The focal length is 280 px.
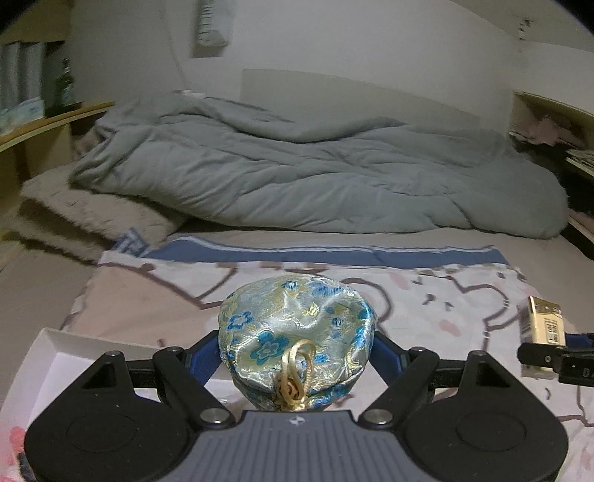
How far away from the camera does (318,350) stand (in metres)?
0.122

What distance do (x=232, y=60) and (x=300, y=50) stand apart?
269mm

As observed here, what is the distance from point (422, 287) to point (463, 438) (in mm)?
497

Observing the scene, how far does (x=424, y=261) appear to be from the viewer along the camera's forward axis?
578 millimetres

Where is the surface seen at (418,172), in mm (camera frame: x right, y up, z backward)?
(363, 294, -733)

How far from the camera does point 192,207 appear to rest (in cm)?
57.5

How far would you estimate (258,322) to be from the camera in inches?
5.33

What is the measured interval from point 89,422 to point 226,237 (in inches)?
23.57

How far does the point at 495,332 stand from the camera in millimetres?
407

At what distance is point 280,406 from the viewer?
0.110m

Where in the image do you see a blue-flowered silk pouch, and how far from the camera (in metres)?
[295,333], 0.129 metres

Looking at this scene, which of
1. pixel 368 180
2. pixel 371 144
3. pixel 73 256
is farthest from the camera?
pixel 371 144

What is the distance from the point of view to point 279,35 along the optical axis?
30.94 inches

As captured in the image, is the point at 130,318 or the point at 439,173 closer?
the point at 130,318

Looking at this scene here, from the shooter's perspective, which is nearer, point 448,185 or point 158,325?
point 158,325

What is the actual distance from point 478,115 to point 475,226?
778mm

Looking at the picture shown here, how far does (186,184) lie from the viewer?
541mm

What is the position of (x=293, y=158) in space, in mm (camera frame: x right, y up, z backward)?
(-9, 320, -739)
